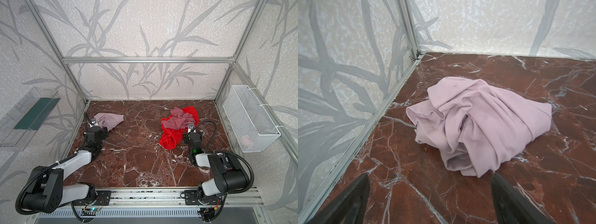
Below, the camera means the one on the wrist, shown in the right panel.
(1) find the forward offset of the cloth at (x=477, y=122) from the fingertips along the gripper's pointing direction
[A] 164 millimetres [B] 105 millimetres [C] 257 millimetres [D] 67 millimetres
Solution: [B]
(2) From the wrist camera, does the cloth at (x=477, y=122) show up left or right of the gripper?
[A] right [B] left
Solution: [A]
